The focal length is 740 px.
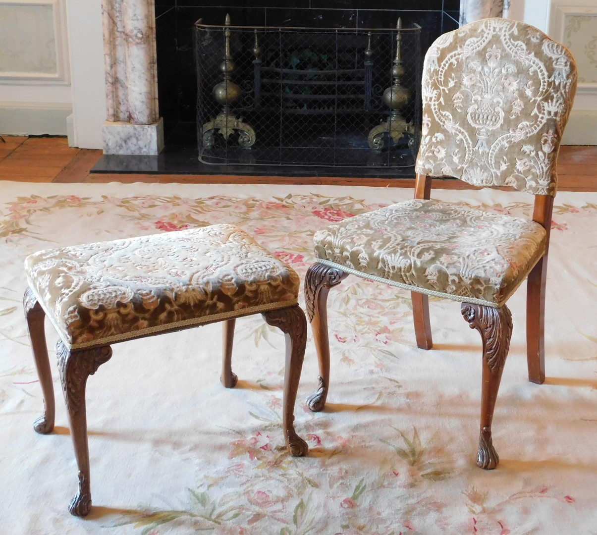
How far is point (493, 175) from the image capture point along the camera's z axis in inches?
66.5

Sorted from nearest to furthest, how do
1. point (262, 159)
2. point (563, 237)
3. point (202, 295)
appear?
point (202, 295)
point (563, 237)
point (262, 159)

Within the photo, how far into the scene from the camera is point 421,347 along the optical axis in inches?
77.4

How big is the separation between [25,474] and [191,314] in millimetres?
489

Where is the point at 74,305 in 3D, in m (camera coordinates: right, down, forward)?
(-0.38, 0.06, 1.25)

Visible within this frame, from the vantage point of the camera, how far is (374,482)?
1457mm

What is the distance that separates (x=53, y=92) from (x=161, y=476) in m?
3.21

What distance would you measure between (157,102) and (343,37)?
1064 mm

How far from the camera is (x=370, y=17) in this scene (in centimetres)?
402

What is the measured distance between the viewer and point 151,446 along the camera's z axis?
5.09 feet

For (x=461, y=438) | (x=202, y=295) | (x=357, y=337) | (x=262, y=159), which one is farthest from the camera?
(x=262, y=159)

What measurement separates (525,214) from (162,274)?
202cm

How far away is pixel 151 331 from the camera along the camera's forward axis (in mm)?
1312

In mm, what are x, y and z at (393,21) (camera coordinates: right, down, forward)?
(513, -1336, 4023)

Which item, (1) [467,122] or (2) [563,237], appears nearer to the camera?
(1) [467,122]

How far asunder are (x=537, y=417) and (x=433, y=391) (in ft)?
0.79

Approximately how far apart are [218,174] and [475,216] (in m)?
2.02

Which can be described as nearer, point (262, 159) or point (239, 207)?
point (239, 207)

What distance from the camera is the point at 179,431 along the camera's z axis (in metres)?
1.60

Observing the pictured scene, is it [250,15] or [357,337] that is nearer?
[357,337]

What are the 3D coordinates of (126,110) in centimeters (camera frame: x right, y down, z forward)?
(-86, -79, 372)

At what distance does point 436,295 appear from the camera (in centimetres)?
147

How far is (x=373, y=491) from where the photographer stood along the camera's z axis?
4.70 feet
